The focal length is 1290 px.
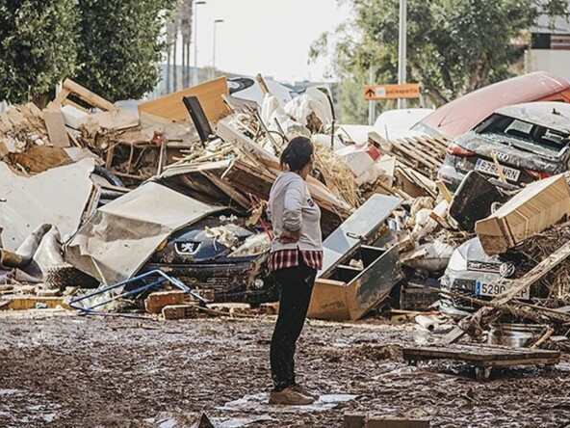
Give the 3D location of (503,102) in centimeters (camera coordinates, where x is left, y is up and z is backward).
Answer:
(-442, 226, -2612)

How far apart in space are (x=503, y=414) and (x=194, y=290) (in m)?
6.68

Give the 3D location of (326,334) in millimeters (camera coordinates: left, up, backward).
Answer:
(-399, -1151, -12273)

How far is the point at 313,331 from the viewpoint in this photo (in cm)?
1256

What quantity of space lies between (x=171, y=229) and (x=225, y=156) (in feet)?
5.66

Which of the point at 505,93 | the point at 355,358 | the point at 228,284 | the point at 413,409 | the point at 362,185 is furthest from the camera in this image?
the point at 505,93

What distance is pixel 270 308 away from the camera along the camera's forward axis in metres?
14.1

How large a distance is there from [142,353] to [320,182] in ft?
18.9

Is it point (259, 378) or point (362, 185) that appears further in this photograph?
point (362, 185)

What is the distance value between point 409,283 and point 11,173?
711 centimetres

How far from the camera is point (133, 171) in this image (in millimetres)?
20207

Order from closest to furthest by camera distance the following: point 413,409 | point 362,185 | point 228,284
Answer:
point 413,409 < point 228,284 < point 362,185

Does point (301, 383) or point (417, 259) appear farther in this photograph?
point (417, 259)

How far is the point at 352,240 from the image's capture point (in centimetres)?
1423

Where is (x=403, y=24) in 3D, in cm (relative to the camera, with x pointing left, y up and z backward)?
(-355, 565, -3843)

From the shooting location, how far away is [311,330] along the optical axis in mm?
12632

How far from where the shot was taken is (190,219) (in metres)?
14.9

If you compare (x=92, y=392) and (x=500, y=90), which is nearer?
(x=92, y=392)

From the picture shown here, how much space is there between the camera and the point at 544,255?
12.5 metres

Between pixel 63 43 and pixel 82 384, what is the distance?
809 inches

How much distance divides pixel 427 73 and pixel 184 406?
49.0m

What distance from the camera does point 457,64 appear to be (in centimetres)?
5527

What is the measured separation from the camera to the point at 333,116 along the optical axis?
2016 centimetres
